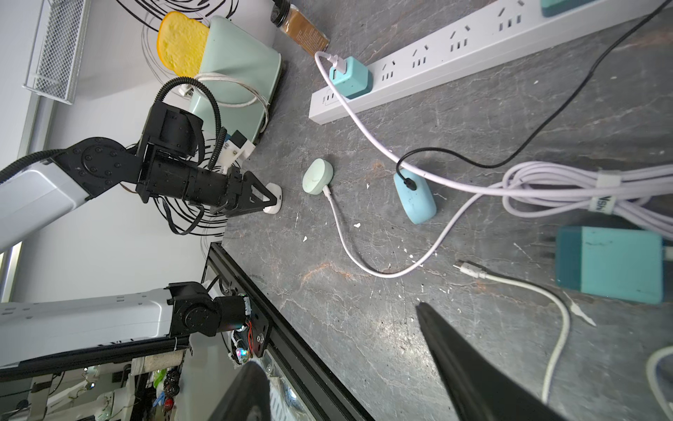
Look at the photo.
Operator: Give the depth of the spot at x=237, y=245 relative to the camera. (Unit: mm)
Robot: 535 mm
Operator: Give the depth of the spot at x=217, y=326 relative to the camera. (Unit: mm)
Robot: 423 mm
Operator: Give the depth of the spot at x=341, y=202 relative to the camera. (Unit: mm)
Robot: 377 mm
Operator: Give the depth of the spot at x=116, y=211 relative to the camera. (Unit: mm)
Robot: 622 mm
Operator: Give the depth of the spot at x=94, y=116 relative to the camera. (Unit: mm)
Robot: 562 mm
Operator: Give the depth of the spot at x=114, y=56 relative to the camera. (Unit: mm)
Robot: 558 mm
